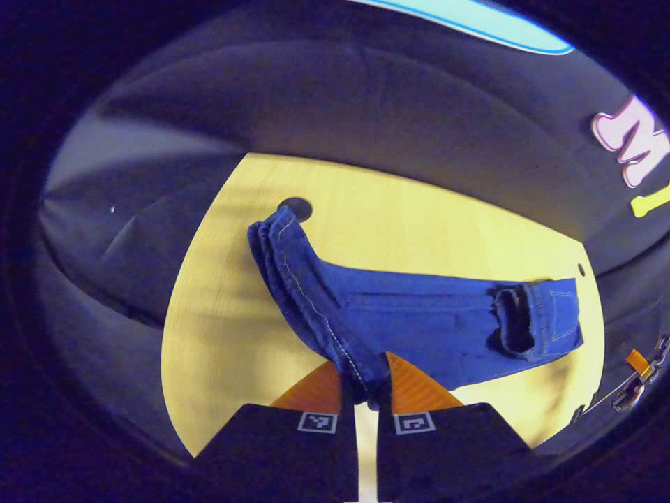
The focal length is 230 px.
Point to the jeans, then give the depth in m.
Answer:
[410, 318], 0.227 m

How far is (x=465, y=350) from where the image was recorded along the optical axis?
208 millimetres

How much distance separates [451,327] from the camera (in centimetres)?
22.7

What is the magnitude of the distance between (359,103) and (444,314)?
0.31 m

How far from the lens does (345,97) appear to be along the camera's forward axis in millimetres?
207

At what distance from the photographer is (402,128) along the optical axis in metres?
0.24

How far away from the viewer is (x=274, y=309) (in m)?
0.24

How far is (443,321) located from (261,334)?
212 mm

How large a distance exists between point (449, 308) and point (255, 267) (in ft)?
0.80

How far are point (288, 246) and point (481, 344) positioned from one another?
272mm

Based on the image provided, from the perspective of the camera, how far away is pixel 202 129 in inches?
10.36

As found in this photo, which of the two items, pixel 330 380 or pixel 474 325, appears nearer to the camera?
pixel 330 380

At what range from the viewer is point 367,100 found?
20.8 cm

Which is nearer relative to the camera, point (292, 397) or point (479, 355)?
point (292, 397)

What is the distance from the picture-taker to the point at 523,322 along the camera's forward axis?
0.21m

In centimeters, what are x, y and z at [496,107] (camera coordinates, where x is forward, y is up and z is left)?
(15.8, 20.2, -18.2)

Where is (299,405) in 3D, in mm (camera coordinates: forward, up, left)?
(84, -84, 21)

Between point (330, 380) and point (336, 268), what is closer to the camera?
point (330, 380)
